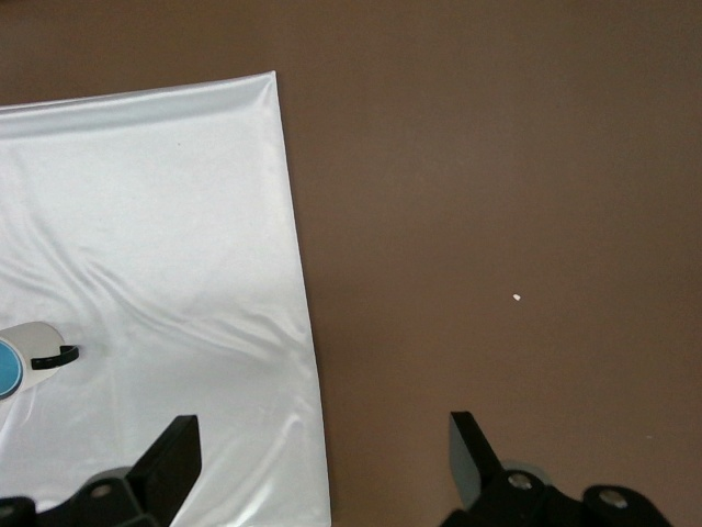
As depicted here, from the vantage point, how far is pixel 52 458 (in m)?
0.645

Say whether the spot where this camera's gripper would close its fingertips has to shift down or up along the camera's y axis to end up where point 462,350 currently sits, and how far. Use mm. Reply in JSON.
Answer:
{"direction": "down", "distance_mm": 66}

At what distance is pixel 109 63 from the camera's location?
58.5cm

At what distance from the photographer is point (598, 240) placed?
601mm

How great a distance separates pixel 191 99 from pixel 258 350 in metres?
0.368

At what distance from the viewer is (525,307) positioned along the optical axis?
61.3cm

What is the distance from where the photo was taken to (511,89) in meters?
0.581

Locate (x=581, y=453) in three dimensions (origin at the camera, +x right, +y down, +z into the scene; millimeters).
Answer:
(344, 285, 634)

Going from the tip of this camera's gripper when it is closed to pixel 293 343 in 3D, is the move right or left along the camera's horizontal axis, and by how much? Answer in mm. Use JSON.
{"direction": "left", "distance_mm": 77}

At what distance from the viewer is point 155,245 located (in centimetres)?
61.0

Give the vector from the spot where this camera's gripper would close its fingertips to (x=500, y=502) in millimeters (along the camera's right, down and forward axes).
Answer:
(45, -5, -67)

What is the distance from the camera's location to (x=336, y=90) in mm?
585

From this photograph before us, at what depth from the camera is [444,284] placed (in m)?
0.612

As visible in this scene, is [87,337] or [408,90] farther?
[87,337]

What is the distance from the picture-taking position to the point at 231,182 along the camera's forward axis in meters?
0.599

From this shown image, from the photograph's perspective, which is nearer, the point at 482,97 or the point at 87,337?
the point at 482,97

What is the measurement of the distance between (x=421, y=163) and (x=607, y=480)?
21.78 inches

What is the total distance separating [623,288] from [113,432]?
2.583 ft

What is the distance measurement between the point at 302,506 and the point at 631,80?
0.777 m

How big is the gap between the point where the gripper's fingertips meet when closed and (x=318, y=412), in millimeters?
495

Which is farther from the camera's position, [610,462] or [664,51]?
[610,462]

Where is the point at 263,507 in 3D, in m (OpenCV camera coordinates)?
(-0.138, 0.373, 0.648)

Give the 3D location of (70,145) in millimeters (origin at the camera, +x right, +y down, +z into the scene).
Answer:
(-401, -170, 596)

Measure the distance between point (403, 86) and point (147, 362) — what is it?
0.544m

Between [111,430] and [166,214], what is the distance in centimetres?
34.1
